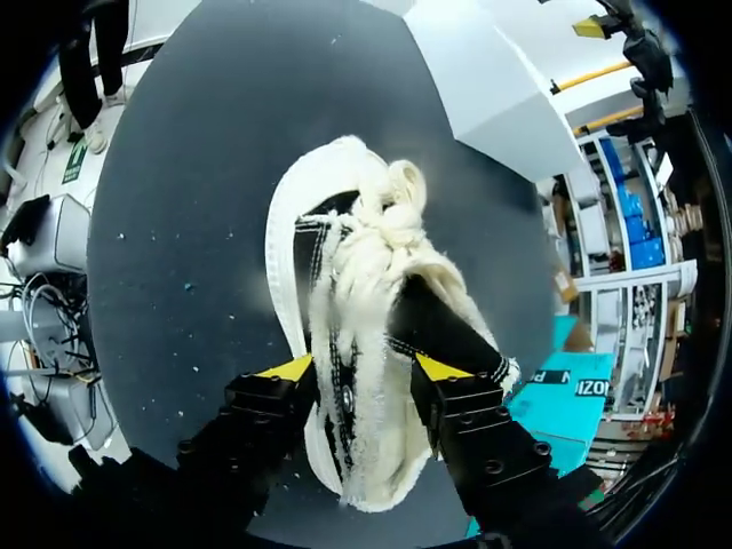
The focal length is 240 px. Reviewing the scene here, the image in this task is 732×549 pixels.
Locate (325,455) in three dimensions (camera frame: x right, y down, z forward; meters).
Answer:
(-0.028, 0.122, 0.125)

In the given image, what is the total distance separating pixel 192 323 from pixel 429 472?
27.9 centimetres

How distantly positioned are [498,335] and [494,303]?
0.044 metres

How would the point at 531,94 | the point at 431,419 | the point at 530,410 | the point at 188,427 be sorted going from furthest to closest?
the point at 530,410
the point at 531,94
the point at 188,427
the point at 431,419

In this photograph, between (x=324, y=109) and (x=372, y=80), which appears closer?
(x=324, y=109)

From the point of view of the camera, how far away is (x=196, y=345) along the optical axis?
0.119 metres

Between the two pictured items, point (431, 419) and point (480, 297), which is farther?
point (480, 297)

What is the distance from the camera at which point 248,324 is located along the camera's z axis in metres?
0.139

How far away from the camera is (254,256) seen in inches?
5.70

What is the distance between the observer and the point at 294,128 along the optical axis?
6.51 inches

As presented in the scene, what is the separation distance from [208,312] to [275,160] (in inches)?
4.55

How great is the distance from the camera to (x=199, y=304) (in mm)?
123

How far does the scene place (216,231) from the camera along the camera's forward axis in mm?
133

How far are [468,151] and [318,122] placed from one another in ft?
0.711

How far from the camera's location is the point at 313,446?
125 mm

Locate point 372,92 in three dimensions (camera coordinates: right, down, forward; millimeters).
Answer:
(4, -196, 211)

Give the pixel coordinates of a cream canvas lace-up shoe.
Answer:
(355, 263)

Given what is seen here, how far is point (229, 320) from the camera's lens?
132 millimetres
